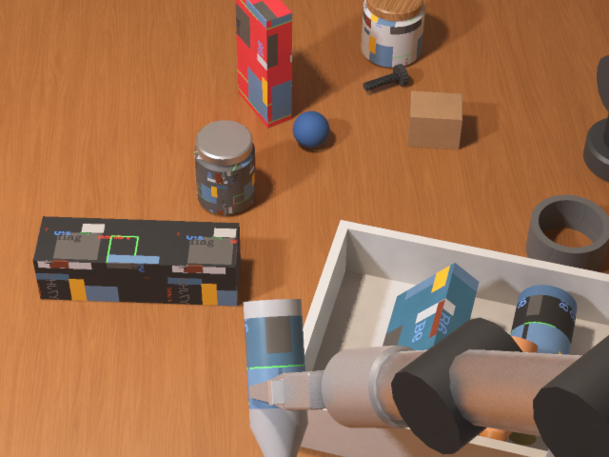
Report the point-to-point distance between the box seen at 265,58 and the point at 525,346. Answer: 0.52 m
which is nearer, the ball seen at 311,129 or the point at 525,346 Answer: The point at 525,346
how far is the bolt seen at 396,76 from the point at 442,430 in real life Answer: 0.88 m
Would you say the point at 350,48 or the point at 359,243 is farther from the camera? Answer: The point at 350,48
Estimate the distance between the camera and the bolt seen at 396,76. Answer: 1.83 m
